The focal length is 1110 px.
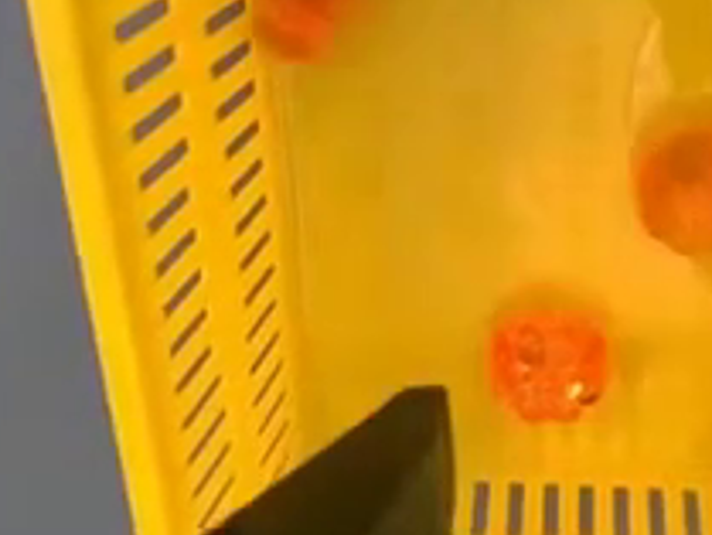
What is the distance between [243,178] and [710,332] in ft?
0.296

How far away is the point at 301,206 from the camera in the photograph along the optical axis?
0.207 meters

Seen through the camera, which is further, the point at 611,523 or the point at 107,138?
the point at 611,523

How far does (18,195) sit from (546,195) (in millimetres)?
100

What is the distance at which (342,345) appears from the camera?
22.0 cm

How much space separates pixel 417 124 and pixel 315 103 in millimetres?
18

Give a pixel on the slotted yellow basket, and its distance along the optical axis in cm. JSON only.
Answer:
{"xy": [522, 199], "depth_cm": 19.8}

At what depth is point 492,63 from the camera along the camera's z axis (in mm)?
186

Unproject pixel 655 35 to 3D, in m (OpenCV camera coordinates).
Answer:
(0.050, -0.039, 0.178)

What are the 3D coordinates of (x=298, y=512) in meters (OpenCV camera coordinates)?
(-0.004, 0.017, 0.080)

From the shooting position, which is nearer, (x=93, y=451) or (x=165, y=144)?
(x=165, y=144)

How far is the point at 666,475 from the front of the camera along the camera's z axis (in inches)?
8.58

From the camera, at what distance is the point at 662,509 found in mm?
213

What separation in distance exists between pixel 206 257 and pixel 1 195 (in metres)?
0.061

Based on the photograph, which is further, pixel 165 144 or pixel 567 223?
pixel 567 223

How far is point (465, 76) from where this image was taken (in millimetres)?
188

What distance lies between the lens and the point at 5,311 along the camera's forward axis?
9.25 inches

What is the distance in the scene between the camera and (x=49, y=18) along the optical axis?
0.139 meters
